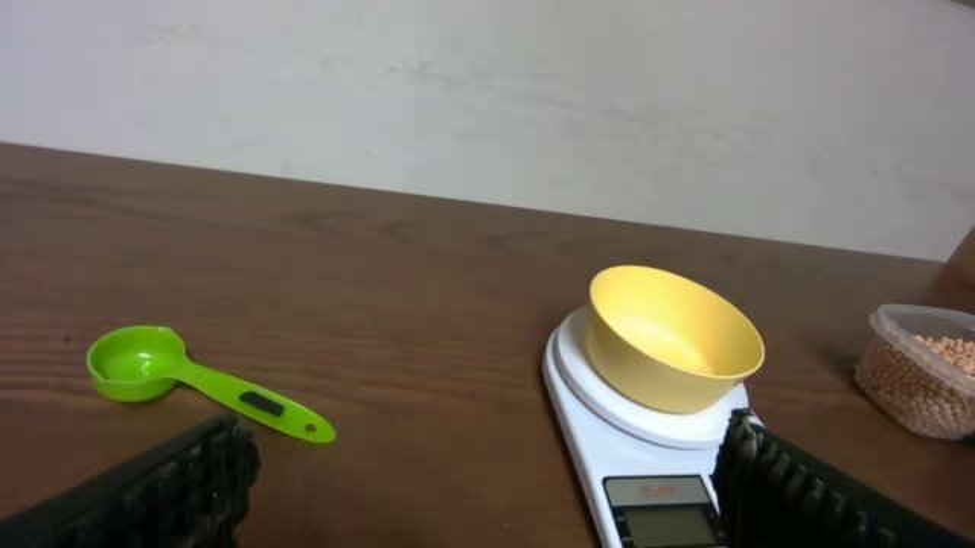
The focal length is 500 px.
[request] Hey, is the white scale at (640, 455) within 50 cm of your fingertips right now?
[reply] yes
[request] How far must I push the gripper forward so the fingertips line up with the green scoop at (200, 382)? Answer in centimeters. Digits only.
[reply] 15.9
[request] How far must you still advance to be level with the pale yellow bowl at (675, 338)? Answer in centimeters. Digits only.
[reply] 24.8
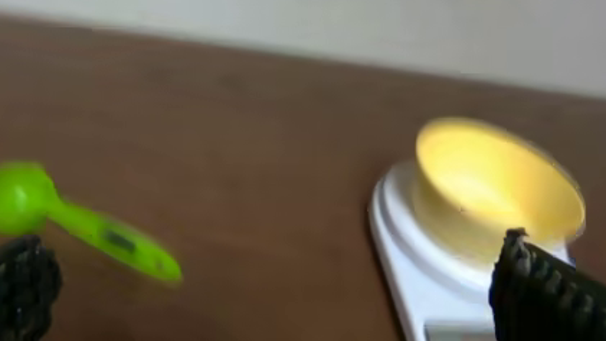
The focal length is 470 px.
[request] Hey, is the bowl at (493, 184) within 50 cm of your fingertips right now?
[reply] yes
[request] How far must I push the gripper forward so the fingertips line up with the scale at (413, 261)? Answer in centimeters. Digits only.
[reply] 17.0
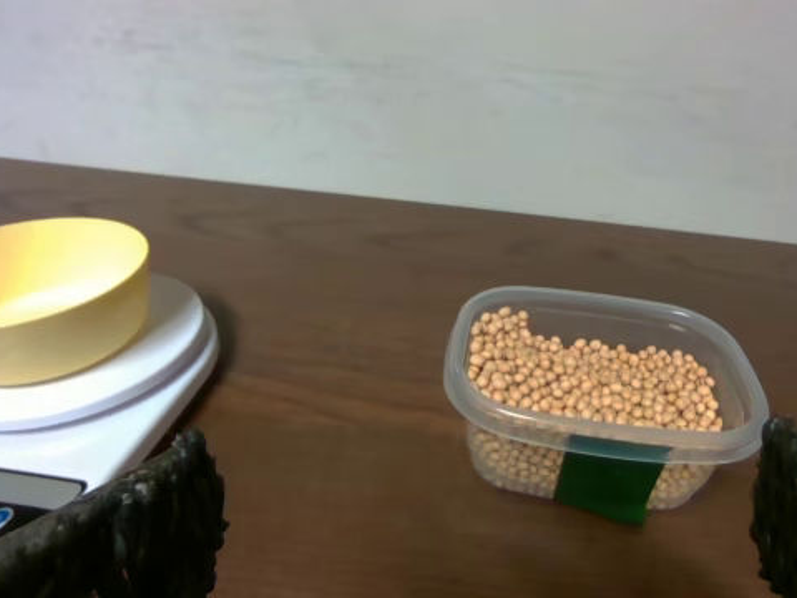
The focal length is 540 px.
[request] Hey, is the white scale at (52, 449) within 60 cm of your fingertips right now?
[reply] yes
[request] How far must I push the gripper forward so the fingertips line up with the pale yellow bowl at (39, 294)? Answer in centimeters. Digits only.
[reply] 23.0
